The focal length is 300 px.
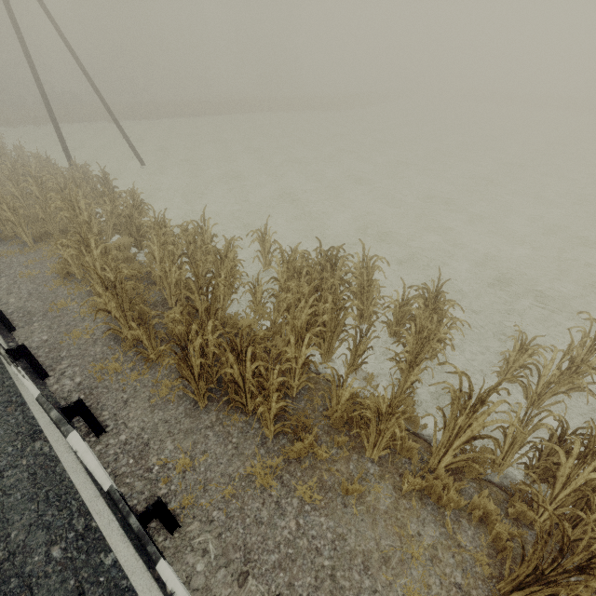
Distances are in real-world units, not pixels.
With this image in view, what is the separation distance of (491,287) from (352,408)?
7.04m

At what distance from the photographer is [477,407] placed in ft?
12.2

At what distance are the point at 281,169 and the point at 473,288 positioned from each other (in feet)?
50.0

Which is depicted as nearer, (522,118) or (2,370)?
(2,370)

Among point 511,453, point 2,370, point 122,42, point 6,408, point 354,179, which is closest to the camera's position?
point 511,453

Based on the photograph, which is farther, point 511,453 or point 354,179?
point 354,179

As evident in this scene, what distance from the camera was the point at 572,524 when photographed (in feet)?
11.0

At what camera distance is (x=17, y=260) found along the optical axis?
9.17m

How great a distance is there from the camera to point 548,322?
25.5 feet

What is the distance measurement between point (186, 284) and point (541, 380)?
7508 mm

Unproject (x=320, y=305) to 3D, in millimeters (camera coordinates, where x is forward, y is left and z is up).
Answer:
(5812, -445, -154)

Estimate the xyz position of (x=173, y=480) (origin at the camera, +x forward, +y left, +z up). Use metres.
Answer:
(4.24, 1.77, -2.60)

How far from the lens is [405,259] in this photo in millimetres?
10430

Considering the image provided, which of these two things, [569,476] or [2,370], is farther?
[2,370]

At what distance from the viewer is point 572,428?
5.40 meters

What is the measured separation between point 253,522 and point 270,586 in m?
0.65

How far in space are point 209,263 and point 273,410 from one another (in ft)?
16.5

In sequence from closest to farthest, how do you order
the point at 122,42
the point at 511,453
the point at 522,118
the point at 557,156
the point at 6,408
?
the point at 511,453 → the point at 6,408 → the point at 557,156 → the point at 522,118 → the point at 122,42

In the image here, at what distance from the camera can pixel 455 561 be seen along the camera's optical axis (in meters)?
3.55

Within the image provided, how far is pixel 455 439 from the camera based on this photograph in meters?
4.02

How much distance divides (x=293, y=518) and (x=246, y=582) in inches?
32.1
